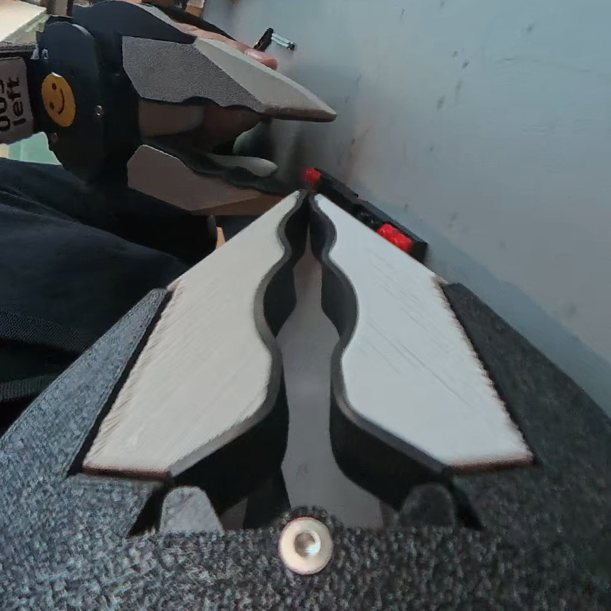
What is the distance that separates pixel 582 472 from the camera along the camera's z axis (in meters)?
0.067

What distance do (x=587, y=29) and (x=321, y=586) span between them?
0.110 metres

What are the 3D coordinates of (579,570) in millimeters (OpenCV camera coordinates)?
(31, 29, 57)

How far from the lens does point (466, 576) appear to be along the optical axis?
0.053m

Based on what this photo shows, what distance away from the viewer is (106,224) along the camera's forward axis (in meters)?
0.407

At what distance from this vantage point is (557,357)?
0.311 feet

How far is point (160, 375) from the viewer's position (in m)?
0.079

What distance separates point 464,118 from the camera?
122 millimetres

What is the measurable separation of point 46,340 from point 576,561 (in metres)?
0.307

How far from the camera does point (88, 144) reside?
0.224 meters

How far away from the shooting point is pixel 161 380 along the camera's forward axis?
7.8cm

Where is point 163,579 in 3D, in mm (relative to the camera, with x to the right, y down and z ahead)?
(-15, 28, 53)

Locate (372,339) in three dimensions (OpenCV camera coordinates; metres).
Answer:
(0.012, 0.005, 0.085)

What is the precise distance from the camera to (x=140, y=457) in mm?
68
